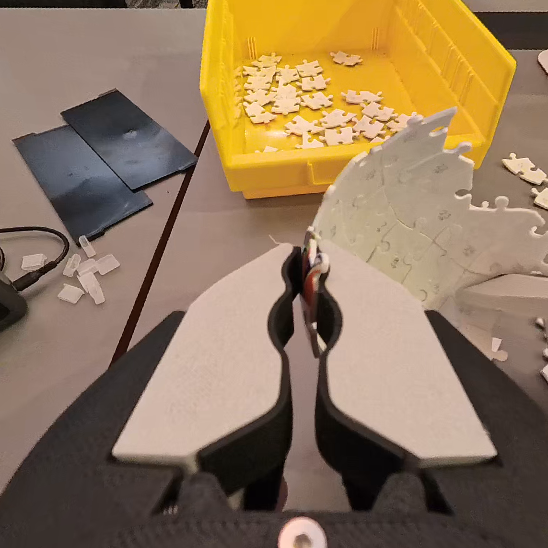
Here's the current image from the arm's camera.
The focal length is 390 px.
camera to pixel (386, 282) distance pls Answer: About 102 mm.
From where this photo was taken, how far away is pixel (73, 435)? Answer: Looks like 69 mm.
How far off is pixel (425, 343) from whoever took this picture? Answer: About 82 mm from the camera.
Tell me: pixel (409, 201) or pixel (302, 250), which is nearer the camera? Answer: Pixel (302, 250) is closer.
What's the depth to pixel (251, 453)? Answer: About 69 mm.
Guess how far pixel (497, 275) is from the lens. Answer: Around 180 mm.
